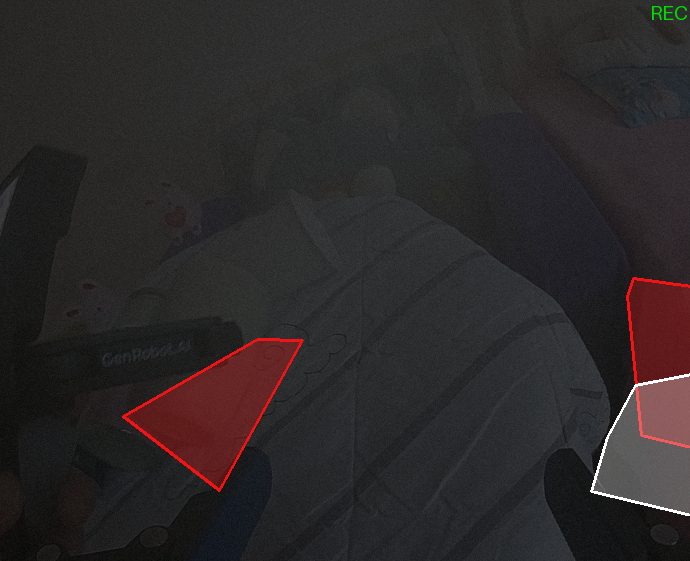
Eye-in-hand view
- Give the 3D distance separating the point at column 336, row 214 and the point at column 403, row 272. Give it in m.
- 0.126 m.
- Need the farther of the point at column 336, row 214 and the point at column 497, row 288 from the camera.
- The point at column 336, row 214.
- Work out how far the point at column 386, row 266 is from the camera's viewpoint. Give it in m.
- 0.298 m.
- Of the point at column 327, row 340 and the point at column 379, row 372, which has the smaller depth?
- The point at column 379, row 372.
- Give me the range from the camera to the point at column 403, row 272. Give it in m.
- 0.286 m.
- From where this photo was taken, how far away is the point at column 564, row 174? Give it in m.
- 0.557 m.
